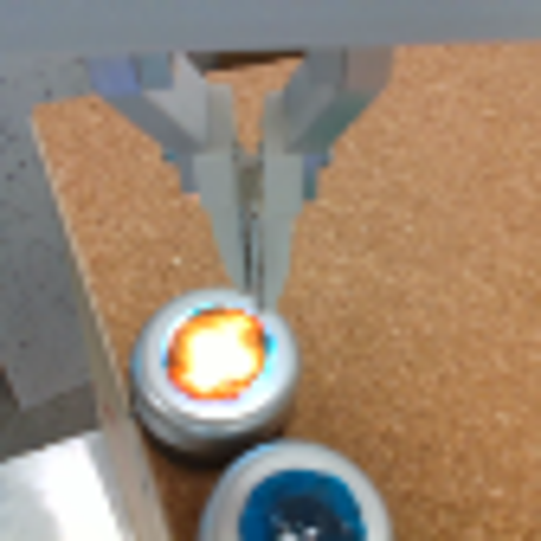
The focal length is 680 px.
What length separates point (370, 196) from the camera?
382mm

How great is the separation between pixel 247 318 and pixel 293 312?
5.7 cm

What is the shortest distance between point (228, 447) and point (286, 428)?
3.5 cm

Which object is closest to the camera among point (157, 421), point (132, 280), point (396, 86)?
point (157, 421)

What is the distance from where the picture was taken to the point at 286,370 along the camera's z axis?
10.68 inches

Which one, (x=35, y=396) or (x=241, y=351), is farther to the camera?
(x=35, y=396)

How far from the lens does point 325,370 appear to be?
12.36 inches

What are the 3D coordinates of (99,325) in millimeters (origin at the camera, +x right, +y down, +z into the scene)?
(-83, 25, 320)

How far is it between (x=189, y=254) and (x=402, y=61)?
0.22 meters

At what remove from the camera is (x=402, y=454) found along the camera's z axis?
294 mm

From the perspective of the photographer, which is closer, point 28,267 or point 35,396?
point 28,267

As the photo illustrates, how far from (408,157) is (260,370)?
0.19 meters

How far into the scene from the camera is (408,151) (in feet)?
1.34

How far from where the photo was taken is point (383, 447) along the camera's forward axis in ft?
0.97

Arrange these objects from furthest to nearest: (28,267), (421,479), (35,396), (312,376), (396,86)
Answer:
(35,396) > (28,267) > (396,86) > (312,376) > (421,479)

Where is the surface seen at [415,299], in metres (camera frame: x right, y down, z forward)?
(0.070, 0.014, 0.343)

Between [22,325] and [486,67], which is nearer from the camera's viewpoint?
[486,67]

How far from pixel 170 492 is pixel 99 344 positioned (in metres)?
0.10

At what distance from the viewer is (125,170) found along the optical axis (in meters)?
0.38

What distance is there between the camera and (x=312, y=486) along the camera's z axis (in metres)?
0.24

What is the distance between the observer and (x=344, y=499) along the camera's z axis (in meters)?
0.24

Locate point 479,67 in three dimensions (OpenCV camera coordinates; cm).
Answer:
(13.8, -13.9, 46.5)

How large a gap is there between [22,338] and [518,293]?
4.245 ft
